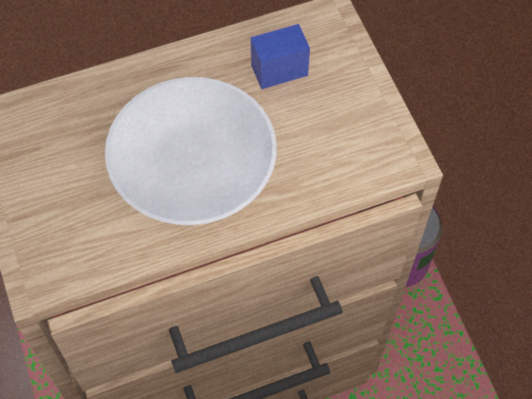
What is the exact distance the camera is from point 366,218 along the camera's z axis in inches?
29.00

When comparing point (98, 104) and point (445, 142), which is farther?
point (445, 142)

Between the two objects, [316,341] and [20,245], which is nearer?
[20,245]

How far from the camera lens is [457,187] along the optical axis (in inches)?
79.20

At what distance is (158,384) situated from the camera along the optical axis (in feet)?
2.866

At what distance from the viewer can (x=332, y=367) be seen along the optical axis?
1.037 metres

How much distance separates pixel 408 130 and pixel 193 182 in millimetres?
172

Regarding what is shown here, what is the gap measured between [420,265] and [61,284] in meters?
0.572

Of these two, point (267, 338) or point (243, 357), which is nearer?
point (267, 338)

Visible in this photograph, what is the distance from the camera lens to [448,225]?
6.466ft

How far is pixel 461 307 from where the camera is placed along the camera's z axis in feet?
6.196

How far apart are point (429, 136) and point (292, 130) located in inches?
53.39

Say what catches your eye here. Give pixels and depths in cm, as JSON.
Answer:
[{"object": "bowl", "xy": [190, 150], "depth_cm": 74.1}]

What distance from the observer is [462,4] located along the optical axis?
2233 mm

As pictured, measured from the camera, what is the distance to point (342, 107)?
0.765 metres

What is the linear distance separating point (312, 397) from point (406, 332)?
0.155 m

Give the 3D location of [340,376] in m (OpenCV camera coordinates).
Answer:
(0.082, 0.195, 1.077)

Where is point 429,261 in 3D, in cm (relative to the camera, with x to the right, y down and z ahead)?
(19.7, 7.5, 117.3)
